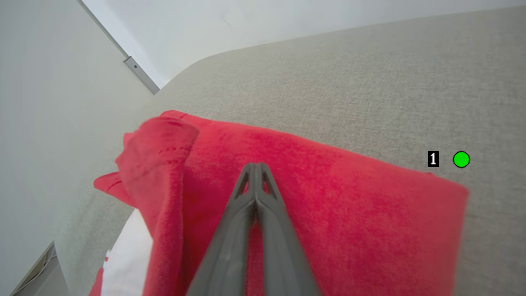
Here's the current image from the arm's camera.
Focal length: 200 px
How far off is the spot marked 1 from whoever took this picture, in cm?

9.3 cm

